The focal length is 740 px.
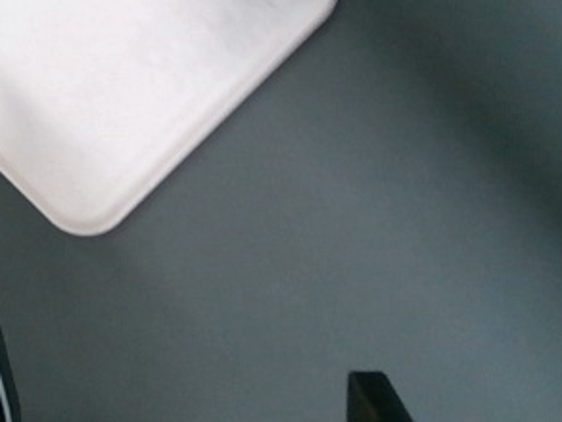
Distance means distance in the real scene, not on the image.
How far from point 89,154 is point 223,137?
97 mm

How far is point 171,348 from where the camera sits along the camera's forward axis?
550 mm

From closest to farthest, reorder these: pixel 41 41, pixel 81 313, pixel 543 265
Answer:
pixel 41 41, pixel 81 313, pixel 543 265

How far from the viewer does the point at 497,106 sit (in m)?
0.547

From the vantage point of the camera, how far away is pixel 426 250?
0.559m

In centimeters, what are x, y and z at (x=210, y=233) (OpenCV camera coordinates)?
(-5.2, 1.5, 53.7)

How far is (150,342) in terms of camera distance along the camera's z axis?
547 mm

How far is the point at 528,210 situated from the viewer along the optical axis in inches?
22.18

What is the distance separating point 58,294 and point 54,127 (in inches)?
4.82

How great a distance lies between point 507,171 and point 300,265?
0.162m

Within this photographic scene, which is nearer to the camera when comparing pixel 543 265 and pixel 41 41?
pixel 41 41

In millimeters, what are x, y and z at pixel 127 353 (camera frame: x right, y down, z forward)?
(-113, 105, 546)

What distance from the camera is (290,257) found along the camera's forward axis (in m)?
0.548

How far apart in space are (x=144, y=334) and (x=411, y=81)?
0.265 meters

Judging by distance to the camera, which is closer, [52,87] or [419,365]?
[52,87]

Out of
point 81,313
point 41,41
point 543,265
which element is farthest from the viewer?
point 543,265

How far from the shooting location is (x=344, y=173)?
54.1 cm

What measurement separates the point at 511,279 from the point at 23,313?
1.165ft

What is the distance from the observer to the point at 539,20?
0.539 m

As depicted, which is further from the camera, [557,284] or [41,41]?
[557,284]

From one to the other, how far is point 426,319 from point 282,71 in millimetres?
209

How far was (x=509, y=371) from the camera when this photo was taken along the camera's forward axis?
584 mm

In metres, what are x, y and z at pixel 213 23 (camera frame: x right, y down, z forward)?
(-0.047, -0.131, 0.509)
